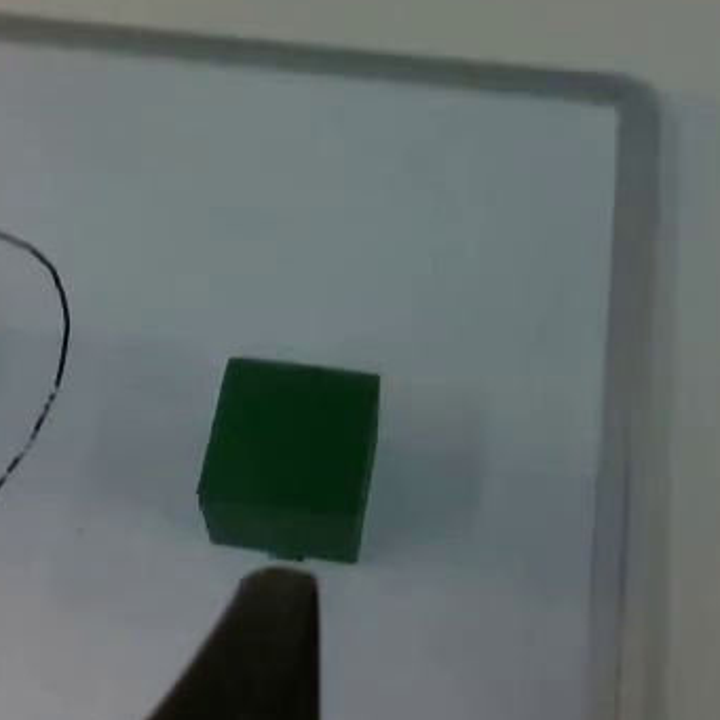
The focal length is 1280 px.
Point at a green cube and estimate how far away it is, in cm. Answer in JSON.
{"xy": [290, 457], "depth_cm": 38.1}
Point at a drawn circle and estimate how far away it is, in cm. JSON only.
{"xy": [51, 294], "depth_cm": 47.1}
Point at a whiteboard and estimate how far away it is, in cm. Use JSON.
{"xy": [336, 191], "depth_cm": 49.5}
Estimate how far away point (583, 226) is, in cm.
48.5
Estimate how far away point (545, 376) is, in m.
0.45
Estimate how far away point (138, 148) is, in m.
0.51
